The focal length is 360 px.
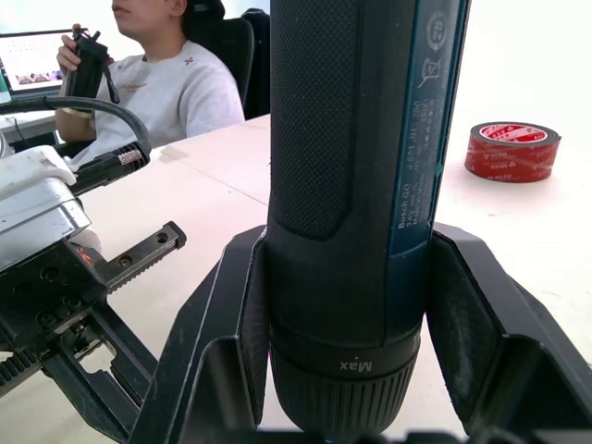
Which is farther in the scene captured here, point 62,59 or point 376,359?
point 62,59

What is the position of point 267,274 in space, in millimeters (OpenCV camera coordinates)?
(-6, 13, 84)

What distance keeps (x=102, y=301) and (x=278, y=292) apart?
100mm

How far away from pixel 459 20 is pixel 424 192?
3.0cm

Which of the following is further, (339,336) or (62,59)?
(62,59)

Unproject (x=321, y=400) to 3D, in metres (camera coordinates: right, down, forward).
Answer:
(0.006, 0.043, 0.085)

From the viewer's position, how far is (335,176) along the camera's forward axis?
65 mm

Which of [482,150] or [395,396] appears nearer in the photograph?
[395,396]

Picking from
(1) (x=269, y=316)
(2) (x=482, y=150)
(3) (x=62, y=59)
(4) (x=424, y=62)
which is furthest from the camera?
(3) (x=62, y=59)

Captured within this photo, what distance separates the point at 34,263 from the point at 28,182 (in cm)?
3.0

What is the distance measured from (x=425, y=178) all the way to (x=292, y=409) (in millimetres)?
66

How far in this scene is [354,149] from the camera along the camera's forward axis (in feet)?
0.206

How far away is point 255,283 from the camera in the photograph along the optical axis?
7.5 cm

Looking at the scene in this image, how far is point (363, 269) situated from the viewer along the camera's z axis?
0.069m

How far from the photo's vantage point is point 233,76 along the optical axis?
91.0 centimetres

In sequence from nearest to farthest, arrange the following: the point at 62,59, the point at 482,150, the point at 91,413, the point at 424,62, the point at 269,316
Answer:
the point at 424,62, the point at 269,316, the point at 91,413, the point at 482,150, the point at 62,59

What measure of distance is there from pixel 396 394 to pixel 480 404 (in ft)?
0.094

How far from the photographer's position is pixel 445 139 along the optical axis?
67mm

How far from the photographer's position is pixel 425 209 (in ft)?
0.229

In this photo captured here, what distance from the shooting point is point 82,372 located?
135 millimetres

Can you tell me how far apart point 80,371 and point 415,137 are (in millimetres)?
144

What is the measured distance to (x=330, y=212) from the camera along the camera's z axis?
67 millimetres

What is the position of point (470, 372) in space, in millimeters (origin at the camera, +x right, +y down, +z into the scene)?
(31, 27, 63)
